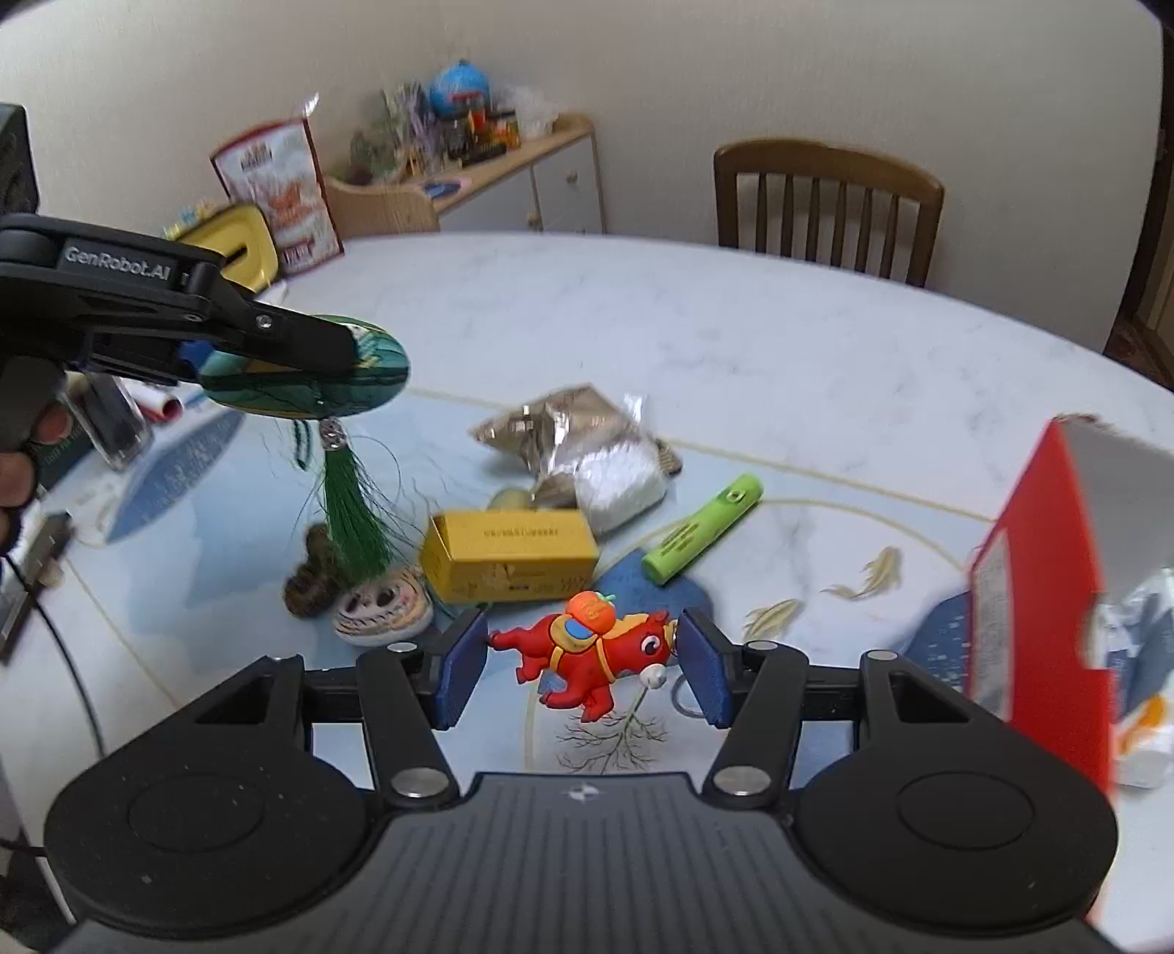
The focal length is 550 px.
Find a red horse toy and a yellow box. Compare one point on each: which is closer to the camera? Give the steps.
Red horse toy: at (587, 652), depth ≈ 14.1 cm
Yellow box: at (509, 553), depth ≈ 23.9 cm
Comparison: 14.1 < 23.9
Answer: red horse toy
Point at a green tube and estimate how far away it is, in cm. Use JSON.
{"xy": [700, 535], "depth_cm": 27.1}
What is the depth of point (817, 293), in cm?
45.4
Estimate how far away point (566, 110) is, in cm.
102.6
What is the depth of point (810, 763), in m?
0.188
